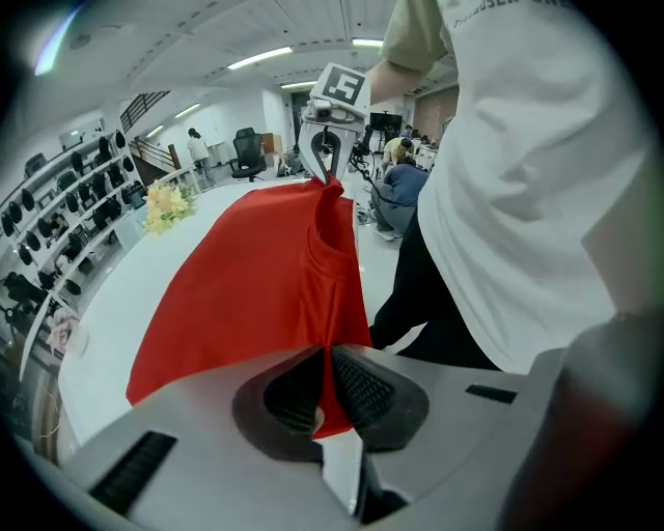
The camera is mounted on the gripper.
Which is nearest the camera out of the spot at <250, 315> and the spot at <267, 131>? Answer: The spot at <250, 315>
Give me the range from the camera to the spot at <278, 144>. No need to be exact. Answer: 4.0 meters
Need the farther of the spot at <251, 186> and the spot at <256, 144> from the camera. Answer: The spot at <256, 144>
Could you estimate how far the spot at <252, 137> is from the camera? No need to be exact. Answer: 2.0 meters
